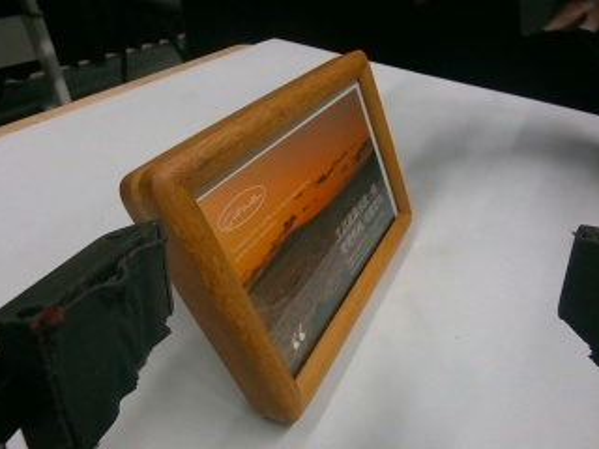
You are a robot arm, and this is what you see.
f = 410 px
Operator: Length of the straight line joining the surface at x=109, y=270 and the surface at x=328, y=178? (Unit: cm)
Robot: About 15.2 cm, straight-line.
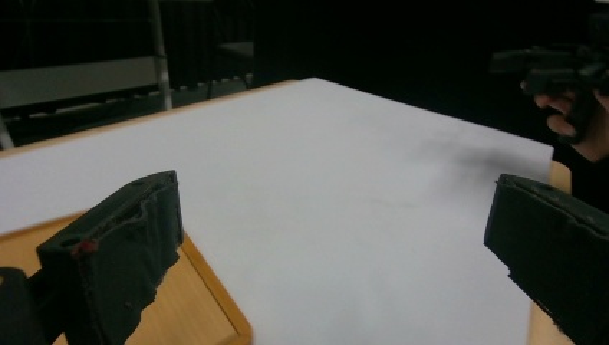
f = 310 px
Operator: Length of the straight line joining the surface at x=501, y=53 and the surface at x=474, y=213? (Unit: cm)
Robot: About 21.4 cm, straight-line.
